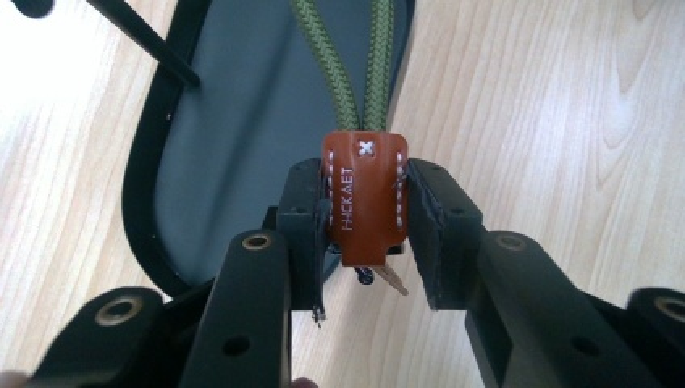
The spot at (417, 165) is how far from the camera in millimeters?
101
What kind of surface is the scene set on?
It is a light wood-grain surface.
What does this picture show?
A black gripper holds a brown leather tag with a green cord loop above a dark tray on a light wooden surface.
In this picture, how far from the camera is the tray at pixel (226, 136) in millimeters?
255
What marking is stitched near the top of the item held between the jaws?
A white X
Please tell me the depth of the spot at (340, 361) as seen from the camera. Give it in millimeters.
249
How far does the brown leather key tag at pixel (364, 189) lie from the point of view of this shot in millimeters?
97
